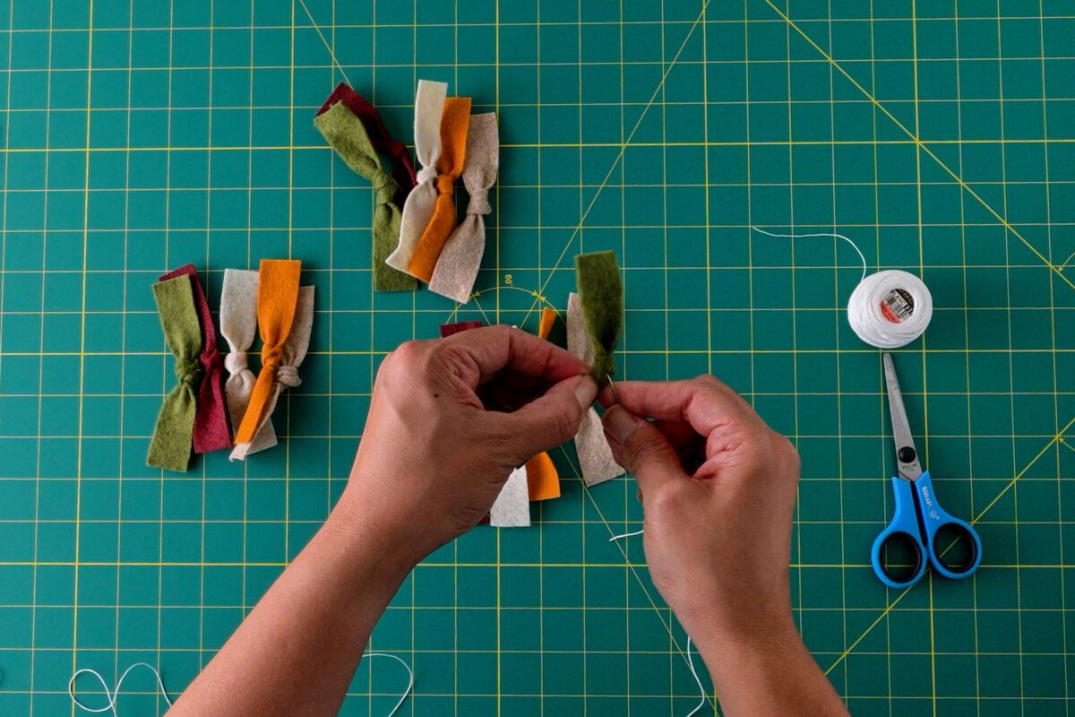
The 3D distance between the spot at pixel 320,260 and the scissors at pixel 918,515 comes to 401 millimeters.
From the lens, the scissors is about 543 millimeters away.
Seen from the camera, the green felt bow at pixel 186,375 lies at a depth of 557 millimeters.
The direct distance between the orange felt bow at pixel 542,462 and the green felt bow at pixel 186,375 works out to 228 millimeters.
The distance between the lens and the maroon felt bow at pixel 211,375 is 558 millimeters.
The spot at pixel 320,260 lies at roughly 565 millimeters from the camera.
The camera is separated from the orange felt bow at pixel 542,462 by 540 millimeters.
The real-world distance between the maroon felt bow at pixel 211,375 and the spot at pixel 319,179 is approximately 140 millimeters.
